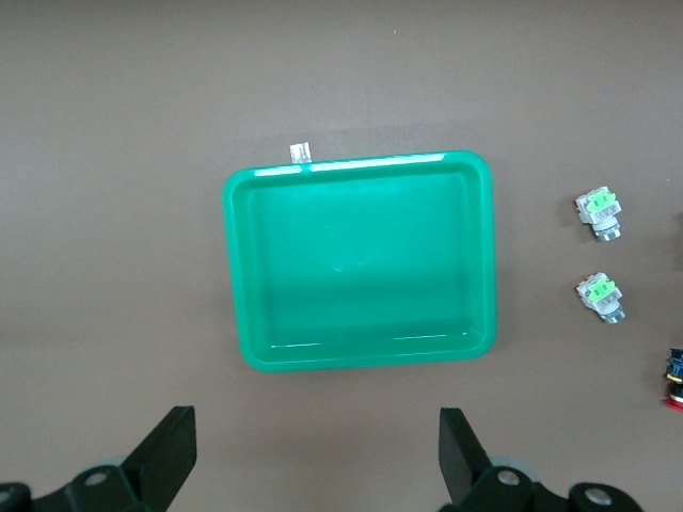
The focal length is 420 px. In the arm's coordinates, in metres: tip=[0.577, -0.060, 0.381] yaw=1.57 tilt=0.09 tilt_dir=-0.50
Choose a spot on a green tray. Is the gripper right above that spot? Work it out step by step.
Green tray: pixel (358, 261)
Spot straight below the gripper: (348, 259)
Error right in the picture ≈ 0.012 m
Error up in the picture ≈ -0.003 m
Picture right, in the arm's axes = (cos(yaw), sin(yaw)) = (cos(1.57), sin(1.57)) = (0.001, 1.000)
Picture up, in the arm's axes = (-sin(yaw), cos(yaw)) = (-1.000, 0.001)
Move = error right × picture right + error up × picture up = 0.012 × (0.001, 1.000) + (-0.003) × (-1.000, 0.001) = (0.003, 0.012) m
Target = tip + move = (0.577, -0.060) + (0.003, 0.012) = (0.580, -0.048) m
Length of the move = √(0.003² + 0.012²) = 0.012 m
Lined up (within 0.02 m)? 0.012 < 0.02, so yes
